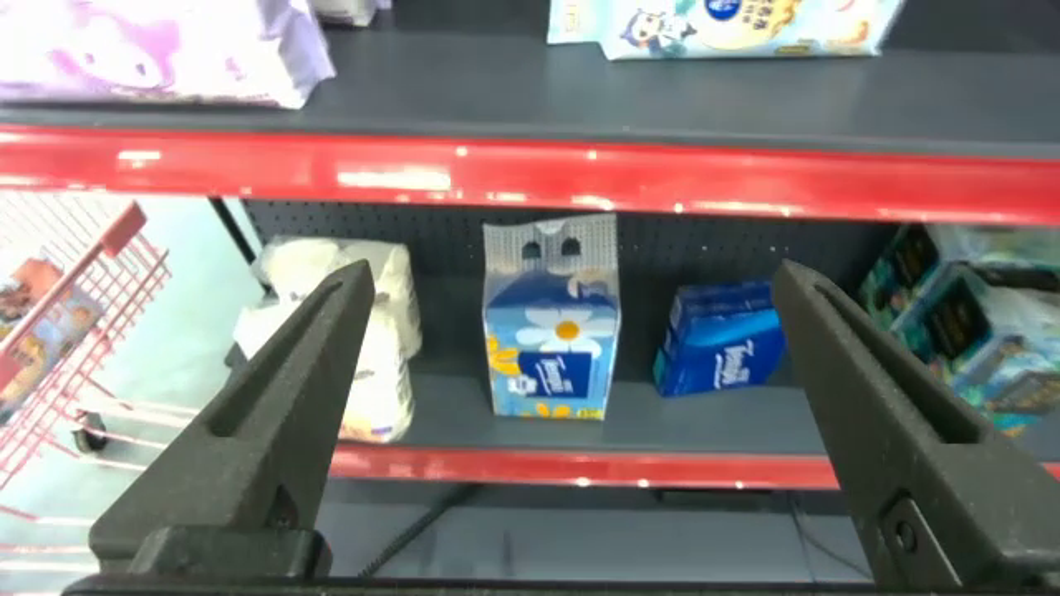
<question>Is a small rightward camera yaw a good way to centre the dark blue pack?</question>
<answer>Yes.</answer>
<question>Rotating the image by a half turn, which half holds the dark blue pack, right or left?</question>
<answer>Left.</answer>
